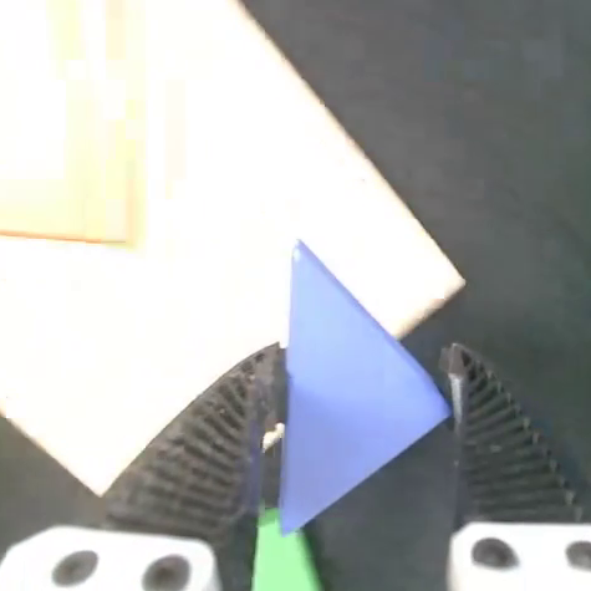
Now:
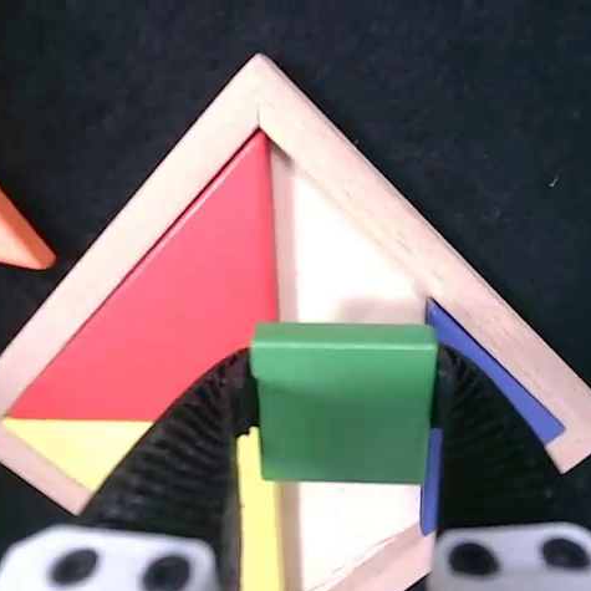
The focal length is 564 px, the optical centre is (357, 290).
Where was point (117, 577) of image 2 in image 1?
on the gripper
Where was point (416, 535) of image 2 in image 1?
hidden
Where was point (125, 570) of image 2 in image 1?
on the gripper
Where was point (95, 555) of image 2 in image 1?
on the gripper
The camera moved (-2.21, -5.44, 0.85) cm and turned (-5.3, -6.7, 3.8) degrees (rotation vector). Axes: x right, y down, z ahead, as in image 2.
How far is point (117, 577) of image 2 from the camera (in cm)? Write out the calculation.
Match in image 1: it moves with the camera, so can't triangulate
Depth by eye ~ 7.2 cm
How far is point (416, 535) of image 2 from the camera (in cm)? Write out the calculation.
Match in image 1: hidden, so can't triangulate
Depth by eye ~ 16.0 cm
